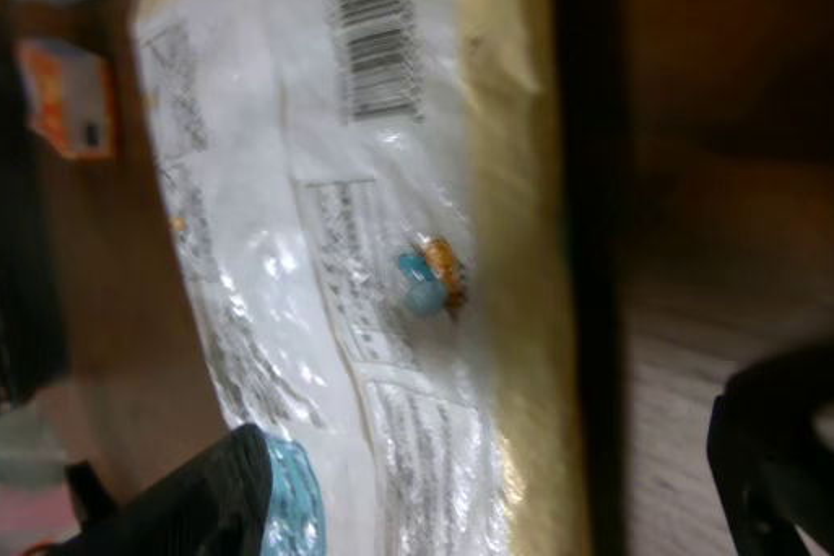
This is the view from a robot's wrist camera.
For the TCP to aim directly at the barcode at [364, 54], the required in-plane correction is 20 millimeters left and 65 millimeters up.
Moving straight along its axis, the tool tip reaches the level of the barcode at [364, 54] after 32 millimeters.
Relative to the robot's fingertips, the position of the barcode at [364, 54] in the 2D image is higher.
